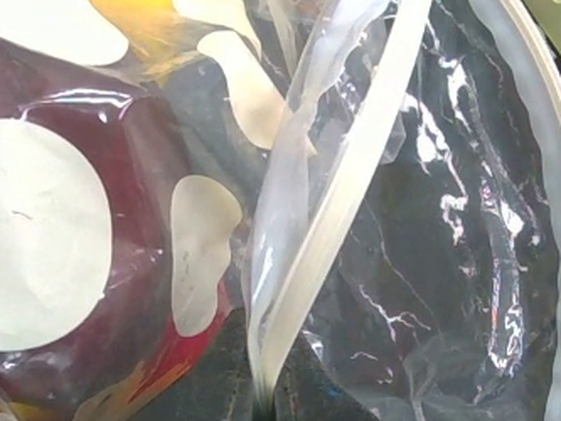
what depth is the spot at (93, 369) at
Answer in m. 0.108 m
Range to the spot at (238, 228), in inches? 4.9 in
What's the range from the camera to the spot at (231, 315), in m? 0.119 m
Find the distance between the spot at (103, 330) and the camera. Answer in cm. 10.8 cm
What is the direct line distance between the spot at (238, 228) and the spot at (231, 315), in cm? 1.5 cm
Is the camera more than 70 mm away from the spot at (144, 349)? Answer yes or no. yes
